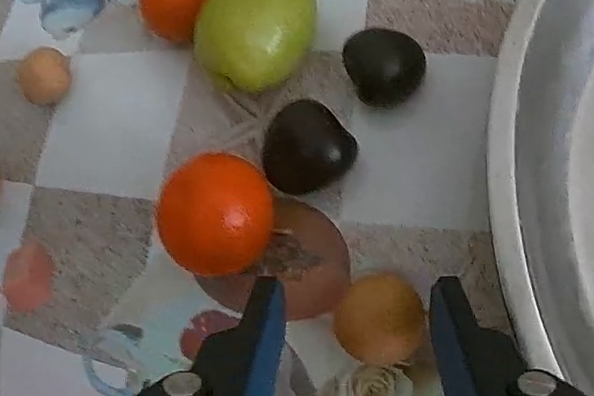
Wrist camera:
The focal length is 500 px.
Could you tell me the width of the tan round fruit at <379, 322>?
A: 0.5 cm B: 2.4 cm C: 1.1 cm
B: 2.4 cm
Estimate the distance from the camera to the orange at <216, 204>.
A: 27.4 cm B: 13.3 cm C: 56.2 cm D: 115.4 cm
B: 13.3 cm
